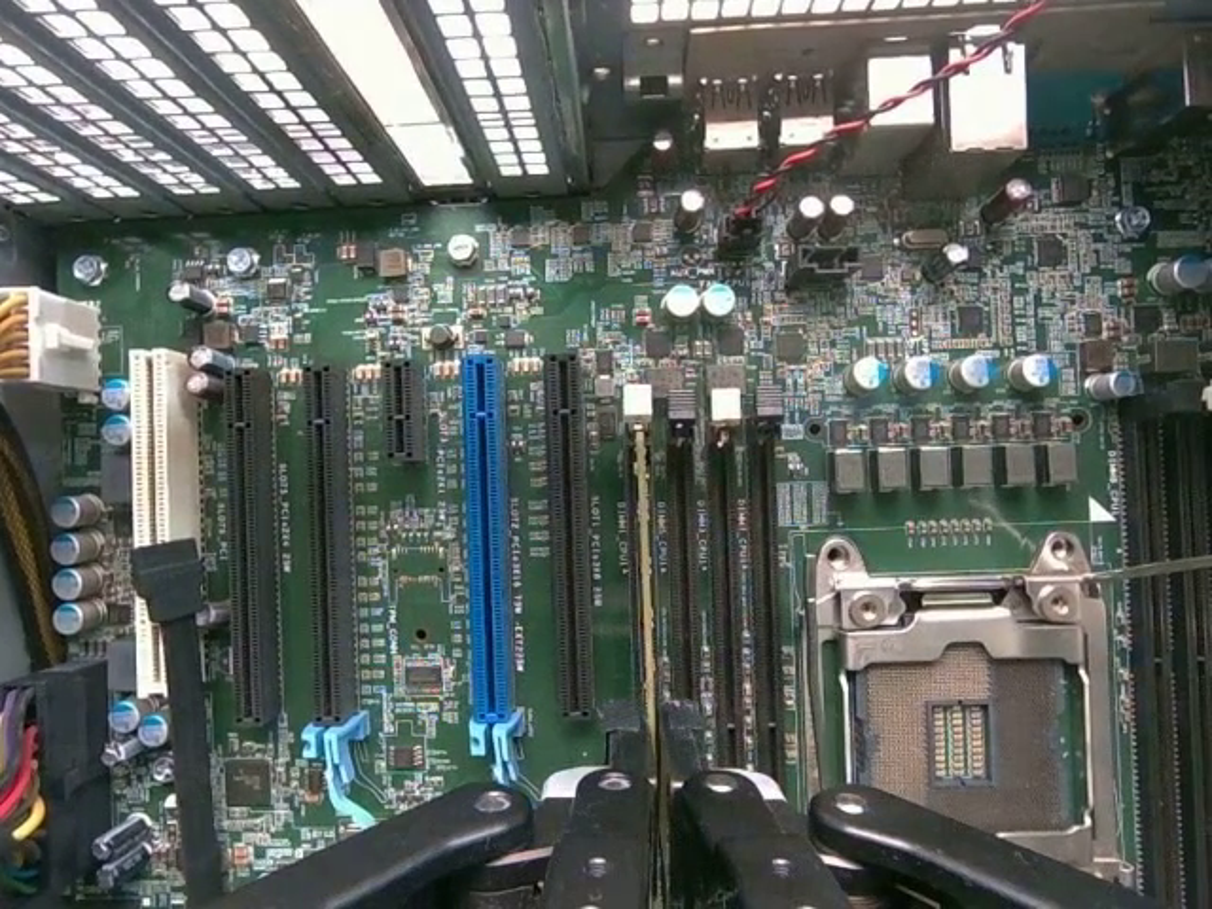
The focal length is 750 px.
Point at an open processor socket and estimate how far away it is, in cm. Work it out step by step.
Pixel: (955, 711)
Edges: (814, 715), (1111, 707)
Apparent size = √((1111 - 814)² + (715 - 707)²) = 297 px
True size ≈ 7.4 cm
Distance = focal length × true size / apparent size = 750 × 7.4 / 297 = 18.7 cm
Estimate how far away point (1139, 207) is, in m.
0.187
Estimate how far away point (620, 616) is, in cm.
19.0
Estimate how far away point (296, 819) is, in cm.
19.2
